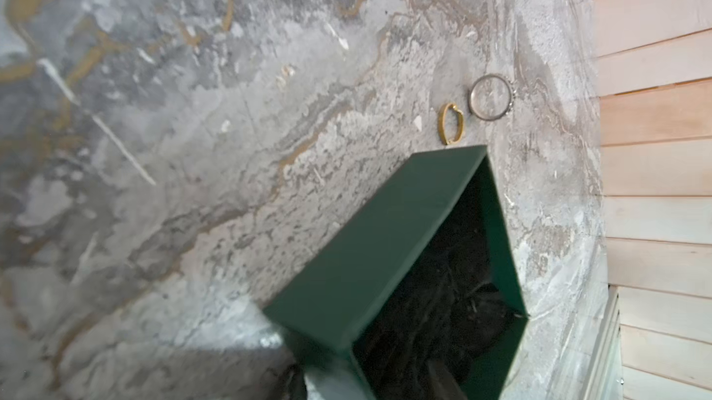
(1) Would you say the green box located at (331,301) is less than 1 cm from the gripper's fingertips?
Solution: Nope.
